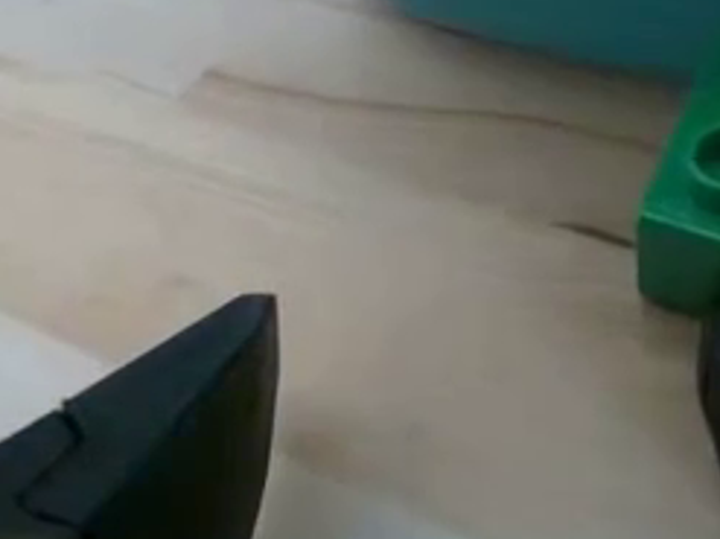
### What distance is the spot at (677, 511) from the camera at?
I'd estimate 10.4 cm.

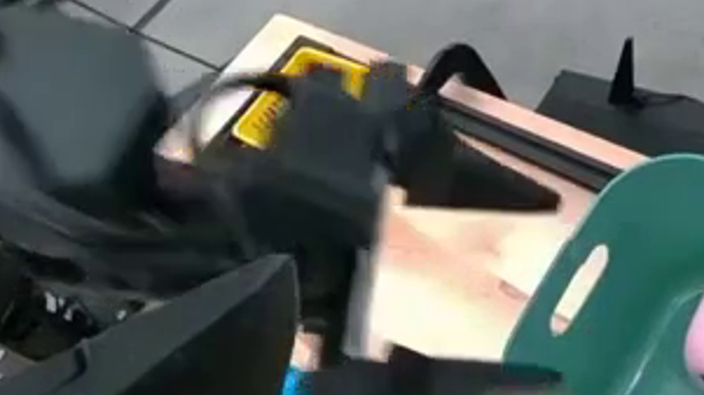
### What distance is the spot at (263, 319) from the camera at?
I'd estimate 9.8 cm.

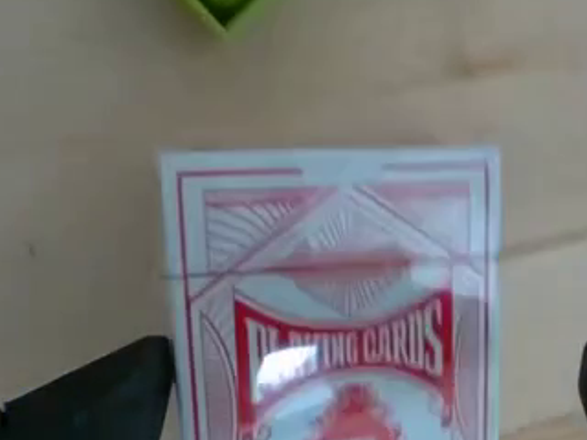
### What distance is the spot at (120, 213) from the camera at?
I'd estimate 11.9 cm.

